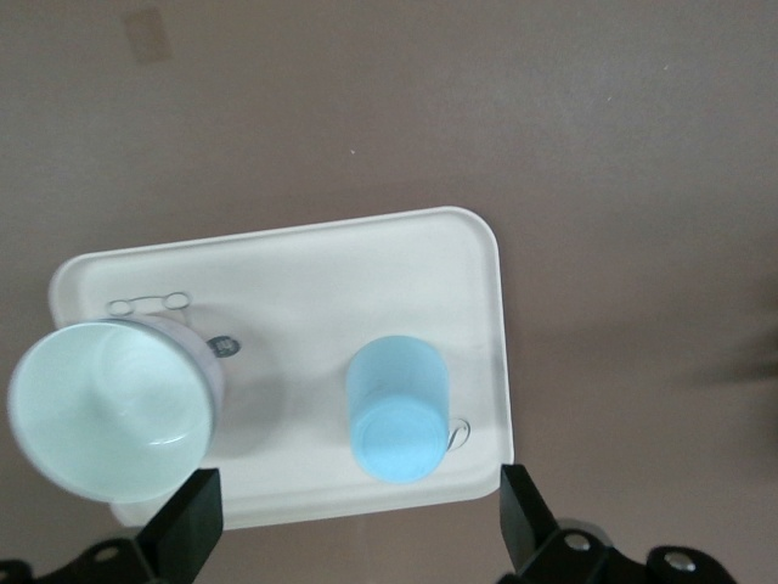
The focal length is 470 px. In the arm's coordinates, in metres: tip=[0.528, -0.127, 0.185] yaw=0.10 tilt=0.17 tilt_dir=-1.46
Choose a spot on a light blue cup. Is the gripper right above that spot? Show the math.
Light blue cup: at (398, 376)
Where the gripper would land: (377, 322)
Gap right in the image ≈ 0.014 m
Gap up in the image ≈ -0.019 m
Image right, in the arm's axes = (cos(yaw), sin(yaw)) = (cos(0.10), sin(0.10)) = (0.995, 0.100)
Image up, in the arm's axes = (-sin(yaw), cos(yaw)) = (-0.100, 0.995)
Move = gap right × image right + gap up × image up = 0.014 × (0.995, 0.100) + (-0.019) × (-0.100, 0.995) = (0.016, -0.018) m
Target = tip + move = (0.528, -0.127) + (0.016, -0.018) = (0.544, -0.145) m
Length of the move = √(0.016² + (-0.018)²) = 0.024 m
Lined up (within 0.02 m)? 0.024 ≥ 0.02, so no
